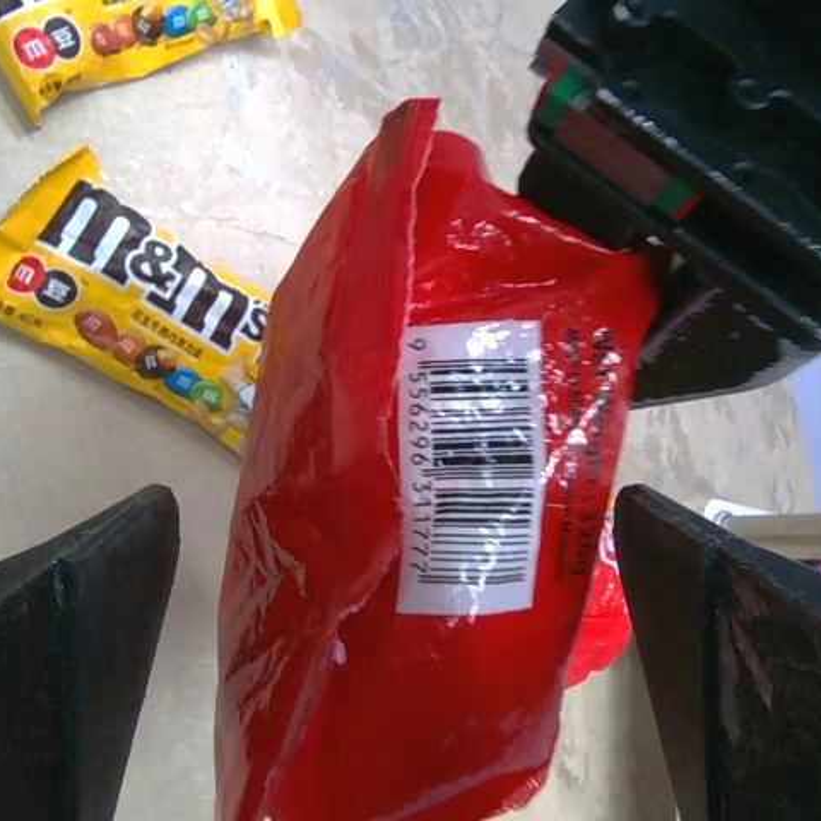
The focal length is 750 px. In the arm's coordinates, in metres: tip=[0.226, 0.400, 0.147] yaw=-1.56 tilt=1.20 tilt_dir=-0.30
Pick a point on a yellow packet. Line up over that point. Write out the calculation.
Yellow packet: at (79, 274)
Where the gripper would land: (395, 498)
Gap right in the picture ≈ -0.036 m
Gap up in the picture ≈ 0.077 m
Picture right, in the arm's axes = (cos(yaw), sin(yaw)) = (cos(-1.56), sin(-1.56)) = (0.011, -1.000)
Picture up, in the arm's axes = (-sin(yaw), cos(yaw)) = (1.000, 0.011)
Move = gap right * picture right + gap up * picture up = -0.036 * (0.011, -1.000) + 0.077 * (1.000, 0.011) = (0.077, 0.037) m
Goal = tip + move = (0.226, 0.400) + (0.077, 0.037) = (0.303, 0.437) m
Distance to move = sqrt(0.077^2 + 0.037^2) = 0.085 m
Lined up before the move (within 0.02 m)? 0.085 >= 0.02, so no
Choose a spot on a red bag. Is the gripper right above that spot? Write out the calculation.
Red bag: at (462, 317)
Where the gripper would land: (395, 498)
Gap right in the picture ≈ -0.017 m (measured parallel to the ground, though from here the point appears right of the landing spot)
Gap up in the picture ≈ 0.024 m
Picture right, in the arm's axes = (cos(yaw), sin(yaw)) = (cos(-1.56), sin(-1.56)) = (0.011, -1.000)
Picture up, in the arm's axes = (-sin(yaw), cos(yaw)) = (1.000, 0.011)
Move = gap right * picture right + gap up * picture up = -0.017 * (0.011, -1.000) + 0.024 * (1.000, 0.011) = (0.024, 0.017) m
Goal = tip + move = (0.226, 0.400) + (0.024, 0.017) = (0.250, 0.417) m
Distance to move = sqrt(0.024^2 + 0.017^2) = 0.029 m
Lined up (within 0.02 m)? 0.029 >= 0.02, so no
